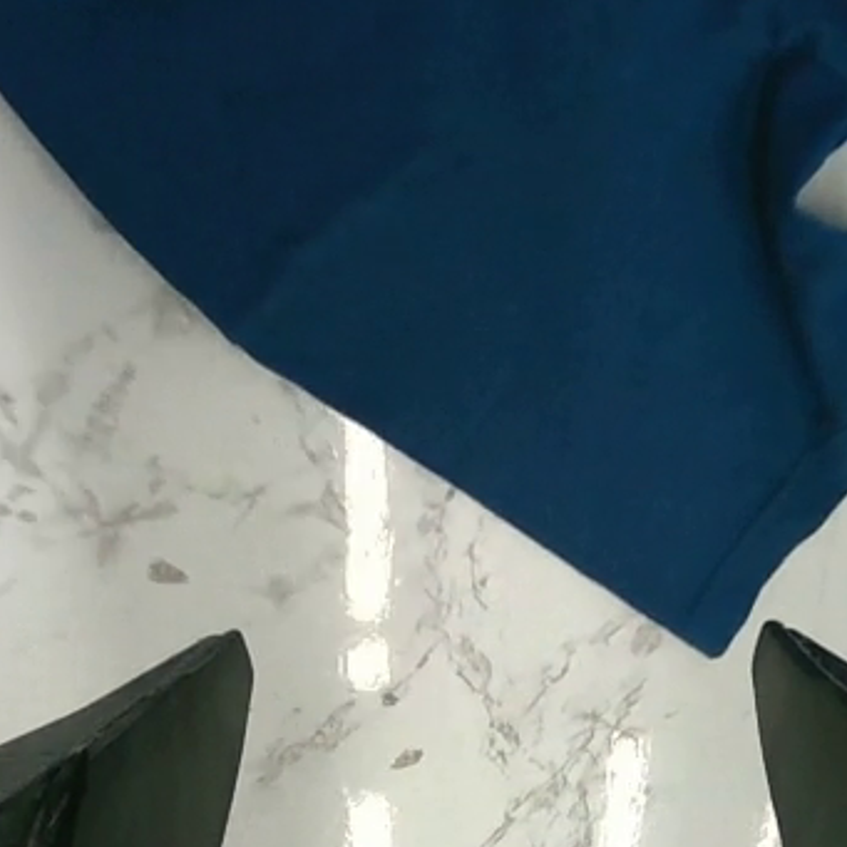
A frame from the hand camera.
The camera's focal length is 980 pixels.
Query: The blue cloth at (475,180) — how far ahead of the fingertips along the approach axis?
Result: 0.155 m
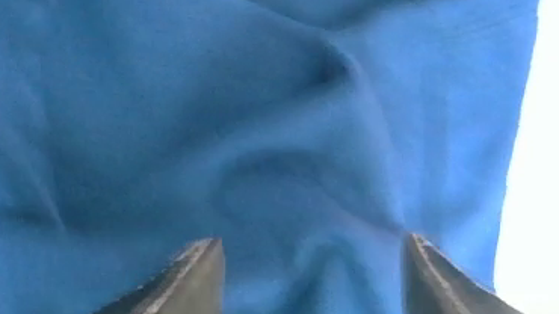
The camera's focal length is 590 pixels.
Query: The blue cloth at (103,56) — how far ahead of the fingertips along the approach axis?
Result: 0.034 m
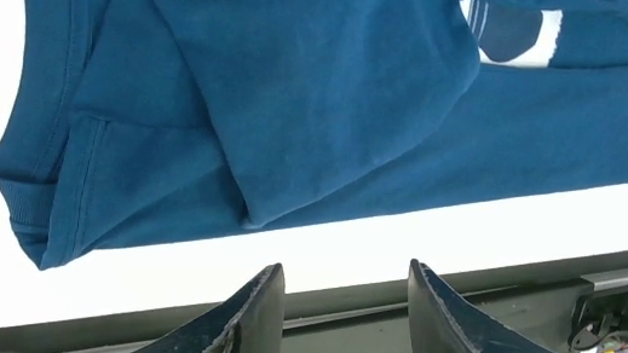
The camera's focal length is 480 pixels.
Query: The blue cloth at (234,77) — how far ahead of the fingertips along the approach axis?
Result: 0.142 m
